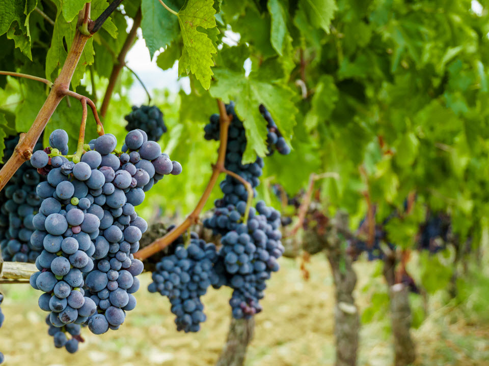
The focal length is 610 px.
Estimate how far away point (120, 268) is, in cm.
53.9
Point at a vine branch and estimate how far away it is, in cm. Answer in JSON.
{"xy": [24, 139], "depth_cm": 50.4}
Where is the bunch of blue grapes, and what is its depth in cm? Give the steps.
Position in the image: (92, 227)
Edge pixels: (59, 342), (110, 135)
Size in the image = √((110 − 59)² + (342 − 135)²) = 213 px
Actual size ≈ 17.7 cm
Depth = focal length × actual size / size in the image = 610 × 17.7 / 213 = 50.7 cm
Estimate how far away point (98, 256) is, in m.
0.518
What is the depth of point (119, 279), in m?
0.531
